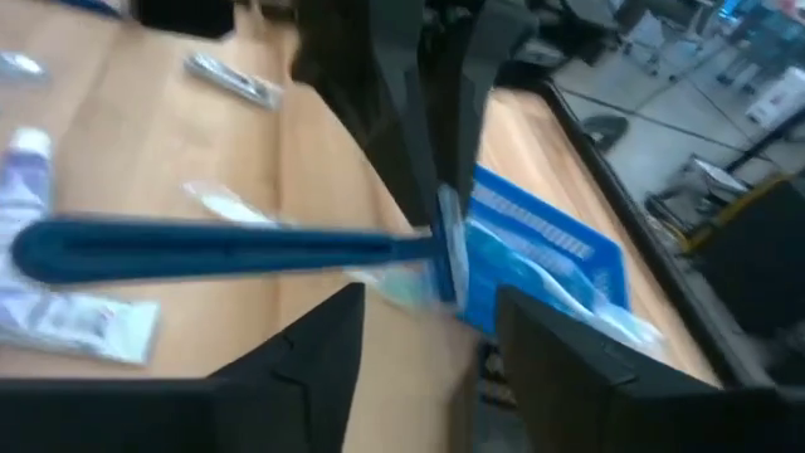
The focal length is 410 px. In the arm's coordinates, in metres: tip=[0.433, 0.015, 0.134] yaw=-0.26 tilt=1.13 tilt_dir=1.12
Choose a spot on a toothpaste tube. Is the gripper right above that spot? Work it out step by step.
Toothpaste tube: at (77, 322)
Where the gripper would land: (314, 438)
Offset right in the image ~ -0.121 m
Offset up in the image ~ 0.034 m
Image right, in the arm's axes = (cos(yaw), sin(yaw)) = (cos(-0.26), sin(-0.26)) = (0.966, -0.257)
Image up, in the arm's axes = (-sin(yaw), cos(yaw)) = (0.257, 0.966)
Move = offset right * image right + offset up * image up = -0.121 * (0.966, -0.257) + 0.034 * (0.257, 0.966) = (-0.108, 0.064) m
Target = tip + move = (0.433, 0.015) + (-0.108, 0.064) = (0.325, 0.079) m
Length of the move = sqrt((-0.108)**2 + 0.064**2) = 0.126 m
Lined up (within 0.02 m)? 0.126 >= 0.02, so no
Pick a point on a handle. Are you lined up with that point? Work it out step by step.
Handle: at (68, 251)
Where the gripper would land: (314, 438)
Offset right in the image ~ -0.073 m
Offset up in the image ~ -0.021 m, after correcting for the viewing angle (in raw pixels, the point is above the landing spot)
Image right, in the arm's axes = (cos(yaw), sin(yaw)) = (cos(-0.26), sin(-0.26)) = (0.966, -0.257)
Image up, in the arm's axes = (-sin(yaw), cos(yaw)) = (0.257, 0.966)
Move = offset right * image right + offset up * image up = -0.073 * (0.966, -0.257) + (-0.021) * (0.257, 0.966) = (-0.076, -0.002) m
Target = tip + move = (0.433, 0.015) + (-0.076, -0.002) = (0.357, 0.013) m
Length of the move = sqrt((-0.076)**2 + (-0.002)**2) = 0.076 m
Lined up (within 0.02 m)? 0.076 >= 0.02, so no
